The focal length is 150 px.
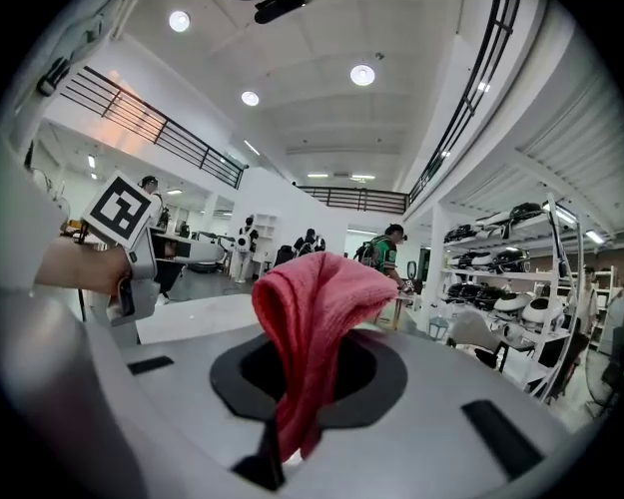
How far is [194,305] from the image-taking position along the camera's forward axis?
55.1 cm

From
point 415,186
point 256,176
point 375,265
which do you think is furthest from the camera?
point 256,176

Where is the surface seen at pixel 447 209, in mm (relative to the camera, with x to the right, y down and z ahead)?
(2569, -748, 2201)

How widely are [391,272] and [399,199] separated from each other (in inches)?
168.20

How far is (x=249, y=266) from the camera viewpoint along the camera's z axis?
4173mm

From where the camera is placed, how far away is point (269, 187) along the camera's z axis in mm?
4335

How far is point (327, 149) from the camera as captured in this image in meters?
6.009

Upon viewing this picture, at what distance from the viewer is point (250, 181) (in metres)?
4.662

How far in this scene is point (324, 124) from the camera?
186.97 inches

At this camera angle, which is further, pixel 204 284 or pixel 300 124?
pixel 300 124

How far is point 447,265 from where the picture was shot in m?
1.942

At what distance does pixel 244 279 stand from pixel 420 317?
4.107m

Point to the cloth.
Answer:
[312, 328]

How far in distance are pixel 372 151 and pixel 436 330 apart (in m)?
7.112

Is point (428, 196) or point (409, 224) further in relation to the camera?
point (409, 224)

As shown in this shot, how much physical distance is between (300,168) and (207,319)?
8.654 m

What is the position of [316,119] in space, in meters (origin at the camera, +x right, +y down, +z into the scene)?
(0.176, -4.926, 4.582)

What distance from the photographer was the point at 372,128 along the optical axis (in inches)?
173.12
